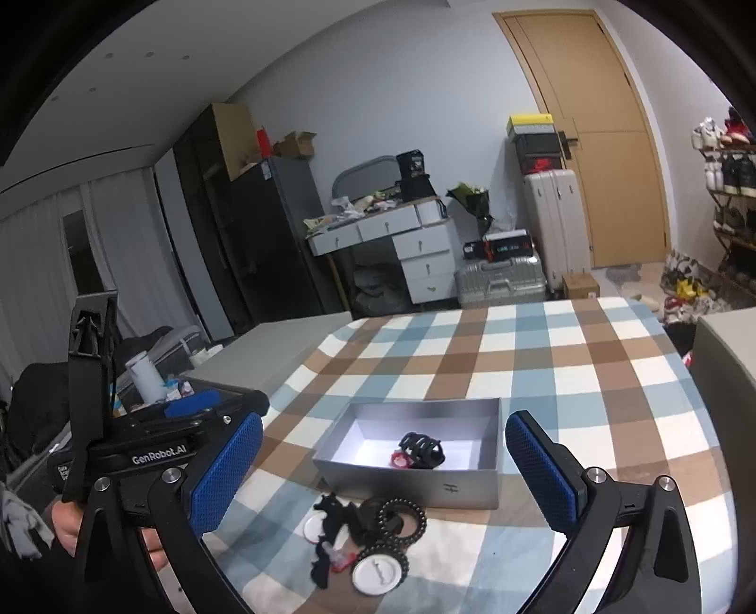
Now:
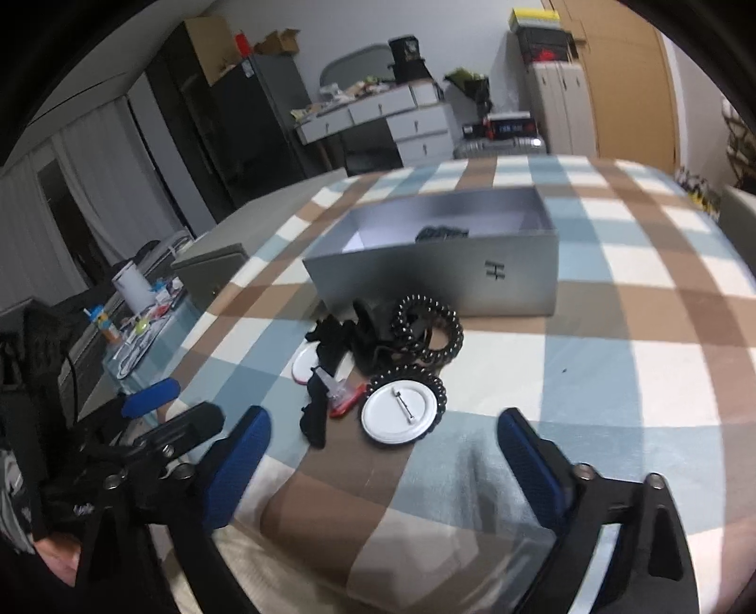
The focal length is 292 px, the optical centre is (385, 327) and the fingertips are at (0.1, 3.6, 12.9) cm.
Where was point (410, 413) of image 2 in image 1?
[383, 578]
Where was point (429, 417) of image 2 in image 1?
[396, 580]
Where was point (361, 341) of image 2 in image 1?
[354, 525]
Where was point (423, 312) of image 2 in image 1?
[399, 508]
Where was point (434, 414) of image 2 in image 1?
[399, 578]
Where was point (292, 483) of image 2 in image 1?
[303, 607]
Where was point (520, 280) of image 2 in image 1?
[470, 493]
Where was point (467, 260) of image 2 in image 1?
[430, 481]
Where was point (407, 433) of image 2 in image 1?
[380, 589]
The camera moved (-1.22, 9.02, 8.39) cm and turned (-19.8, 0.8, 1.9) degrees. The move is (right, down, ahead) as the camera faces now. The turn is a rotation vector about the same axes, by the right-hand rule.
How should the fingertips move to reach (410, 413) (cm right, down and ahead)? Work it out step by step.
Match in image 1: (383, 578)
Lens distortion: significant, but it mostly cancels in the depth
Without the rotation = (383, 578) rotated by (19.8, -0.8, -1.9) degrees = (385, 438)
Parallax in x = 385 − 410 = -25 px
Pixels from centre = 385 − 385 = 0 px
Depth = (focal length × move right − pixels from centre × move ahead) ÷ parallax = (292 × (-1.22) − 0 × 8.39) ÷ (-25) = (-356.24 − 0) ÷ (-25) = -356.24 ÷ (-25) = 14.2 cm
Right of the camera ≈ 1.3 cm
Down from the camera ≈ 4.4 cm
From the fingertips = (right, down, depth) − fingertips = (1.3, 4.4, 14.2) − (0.1, 3.6, 12.9) = (1.2, 0.8, 1.3) cm
Between the fingers? maybe
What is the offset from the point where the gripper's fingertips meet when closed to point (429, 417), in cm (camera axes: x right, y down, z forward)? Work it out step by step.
Match in image 1: (396, 580)
Lens distortion: too large to triangulate
Depth ≈ 14.7 cm
Right of the camera ≈ 2.3 cm
Down from the camera ≈ 4.8 cm
From the fingertips = (right, down, depth) − fingertips = (2.3, 4.8, 14.7) − (0.1, 3.6, 12.9) = (2.2, 1.2, 1.8) cm
Between the fingers? maybe
